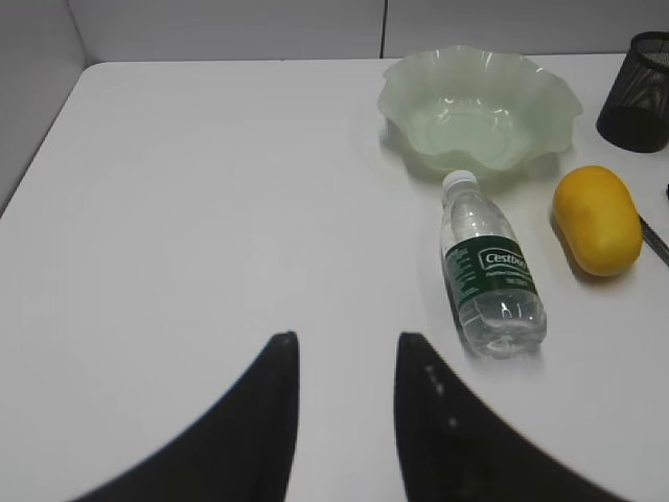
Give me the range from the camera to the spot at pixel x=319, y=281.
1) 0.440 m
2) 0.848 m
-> 1)
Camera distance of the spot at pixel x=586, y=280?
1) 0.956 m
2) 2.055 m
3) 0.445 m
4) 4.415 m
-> 3)
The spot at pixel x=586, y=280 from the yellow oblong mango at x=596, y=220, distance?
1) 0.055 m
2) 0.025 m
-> 1)
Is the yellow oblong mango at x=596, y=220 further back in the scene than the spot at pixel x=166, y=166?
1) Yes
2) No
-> 2)
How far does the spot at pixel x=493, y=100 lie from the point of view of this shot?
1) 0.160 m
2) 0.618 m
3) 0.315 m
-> 2)
